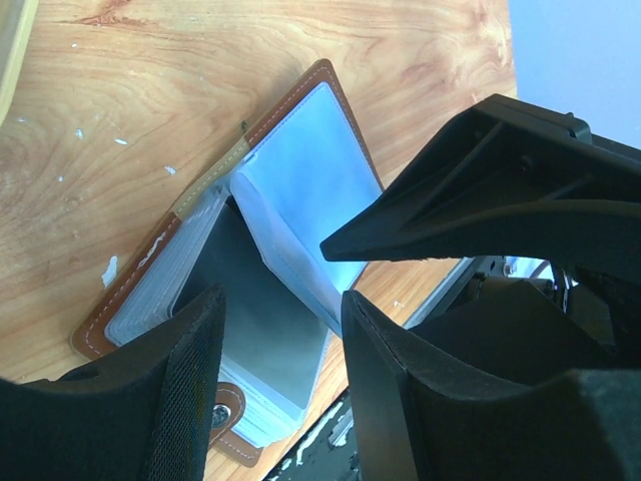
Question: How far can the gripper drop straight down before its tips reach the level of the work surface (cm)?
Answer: The tips are 4.2 cm up.

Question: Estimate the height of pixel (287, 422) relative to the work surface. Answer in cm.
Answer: It's 2.2 cm up.

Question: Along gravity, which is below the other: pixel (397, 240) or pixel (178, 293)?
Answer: Pixel (178, 293) is lower.

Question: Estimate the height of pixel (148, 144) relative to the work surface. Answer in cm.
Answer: It's 0.0 cm up.

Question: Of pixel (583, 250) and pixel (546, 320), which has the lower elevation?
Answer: It's pixel (546, 320).

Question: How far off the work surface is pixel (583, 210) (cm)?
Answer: It's 12.7 cm up.

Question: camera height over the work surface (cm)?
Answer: It's 14.3 cm up.

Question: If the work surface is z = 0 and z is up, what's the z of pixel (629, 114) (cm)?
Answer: It's 10.4 cm up.

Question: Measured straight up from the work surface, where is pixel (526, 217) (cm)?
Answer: It's 11.3 cm up.

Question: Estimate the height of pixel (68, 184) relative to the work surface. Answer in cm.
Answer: It's 0.0 cm up.

